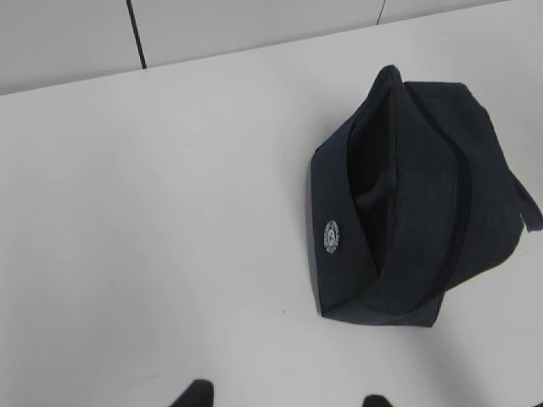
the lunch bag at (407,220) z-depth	0.31 metres
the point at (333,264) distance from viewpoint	0.39 metres
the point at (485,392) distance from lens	0.40 metres
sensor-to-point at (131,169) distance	0.46 metres
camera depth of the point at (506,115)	0.54 metres
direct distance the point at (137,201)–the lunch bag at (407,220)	0.28 metres
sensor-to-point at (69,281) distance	0.41 metres
